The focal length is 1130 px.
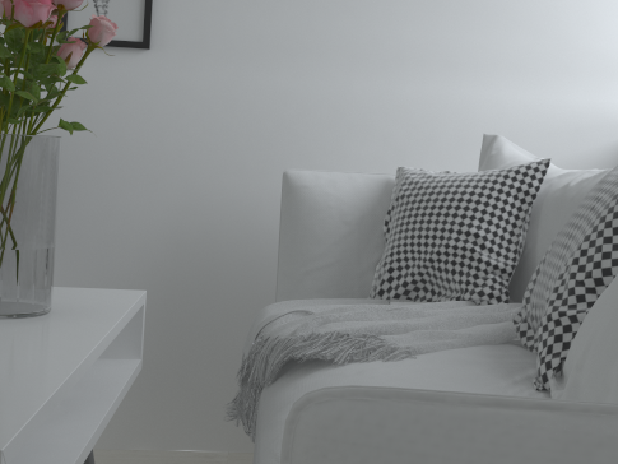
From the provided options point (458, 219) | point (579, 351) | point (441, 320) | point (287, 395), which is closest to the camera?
point (579, 351)

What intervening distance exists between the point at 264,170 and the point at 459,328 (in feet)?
3.27

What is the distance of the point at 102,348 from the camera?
182 centimetres

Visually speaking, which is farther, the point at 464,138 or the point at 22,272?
the point at 464,138

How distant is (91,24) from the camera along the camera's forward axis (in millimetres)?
2075

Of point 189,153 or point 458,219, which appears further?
point 189,153

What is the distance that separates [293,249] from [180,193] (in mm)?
424

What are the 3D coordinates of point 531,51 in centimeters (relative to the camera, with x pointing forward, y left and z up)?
(304, -61, 49)

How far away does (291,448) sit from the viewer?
34 cm

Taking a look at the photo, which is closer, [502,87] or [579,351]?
[579,351]

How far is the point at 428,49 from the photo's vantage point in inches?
119

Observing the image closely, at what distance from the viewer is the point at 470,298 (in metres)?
2.44

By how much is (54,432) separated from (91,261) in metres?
1.30

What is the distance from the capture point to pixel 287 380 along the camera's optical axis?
2067 millimetres

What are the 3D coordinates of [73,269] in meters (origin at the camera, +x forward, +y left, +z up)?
(3.06, 0.61, -0.09)

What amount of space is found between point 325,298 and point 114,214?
73 cm

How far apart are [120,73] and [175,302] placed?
62 centimetres

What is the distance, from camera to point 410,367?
195 cm

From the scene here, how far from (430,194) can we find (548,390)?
33.4 inches

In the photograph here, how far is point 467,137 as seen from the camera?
3.06 m

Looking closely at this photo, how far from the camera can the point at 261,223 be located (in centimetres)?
306

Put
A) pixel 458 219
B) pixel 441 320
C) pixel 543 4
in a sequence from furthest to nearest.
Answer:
pixel 543 4 > pixel 458 219 > pixel 441 320

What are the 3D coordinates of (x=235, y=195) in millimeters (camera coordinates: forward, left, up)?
(3053, 195, 98)
